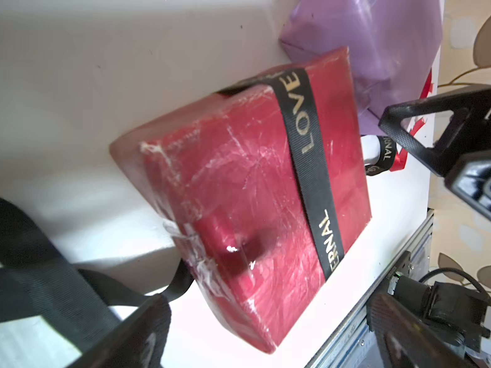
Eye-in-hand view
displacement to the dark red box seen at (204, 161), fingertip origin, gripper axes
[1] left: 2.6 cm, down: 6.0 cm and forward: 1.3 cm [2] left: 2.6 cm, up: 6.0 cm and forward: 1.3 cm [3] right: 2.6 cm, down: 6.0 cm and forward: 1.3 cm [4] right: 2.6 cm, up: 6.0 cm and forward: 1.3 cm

[2]

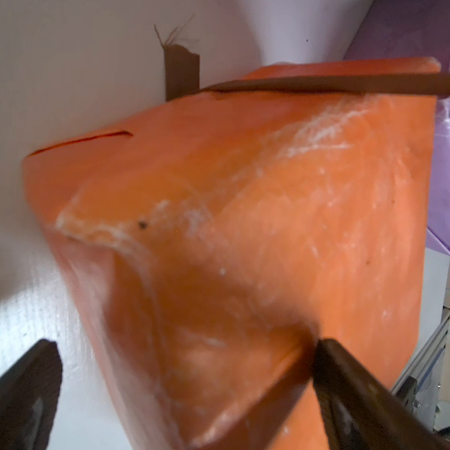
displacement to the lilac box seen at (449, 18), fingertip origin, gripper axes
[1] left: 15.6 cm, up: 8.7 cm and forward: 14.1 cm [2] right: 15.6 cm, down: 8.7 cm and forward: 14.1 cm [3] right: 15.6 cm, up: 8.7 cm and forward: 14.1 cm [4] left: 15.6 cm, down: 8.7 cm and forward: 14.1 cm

[3]

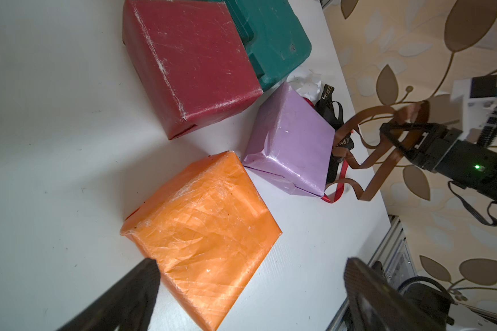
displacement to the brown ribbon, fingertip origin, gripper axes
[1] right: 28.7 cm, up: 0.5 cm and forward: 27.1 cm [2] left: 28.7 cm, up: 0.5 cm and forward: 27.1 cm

[1]

